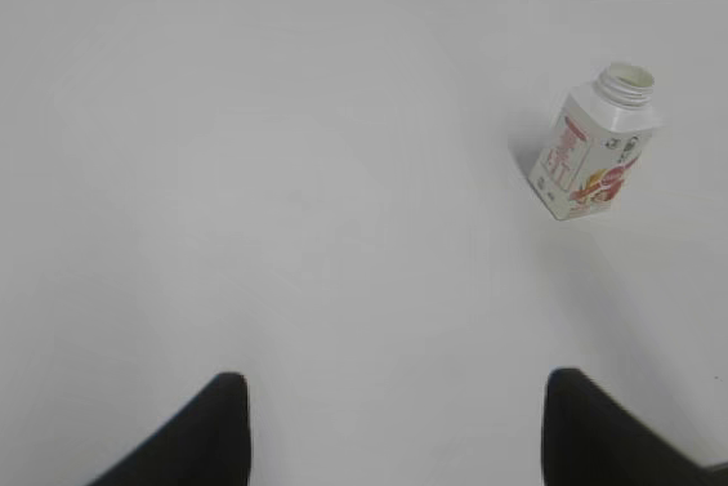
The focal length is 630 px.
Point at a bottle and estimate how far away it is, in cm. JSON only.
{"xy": [597, 141], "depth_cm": 39.8}
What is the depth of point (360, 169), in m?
0.47
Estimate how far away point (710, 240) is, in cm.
46.5
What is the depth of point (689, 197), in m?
0.49
